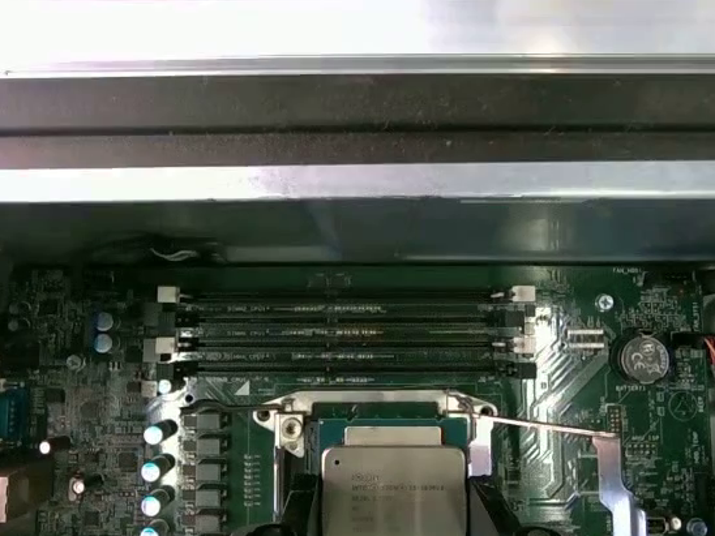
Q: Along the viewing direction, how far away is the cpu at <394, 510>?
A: 0.139m
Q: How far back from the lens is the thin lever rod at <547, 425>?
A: 0.208m
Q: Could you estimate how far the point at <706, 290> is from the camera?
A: 0.221m
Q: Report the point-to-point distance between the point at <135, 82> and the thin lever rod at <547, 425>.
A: 0.195m
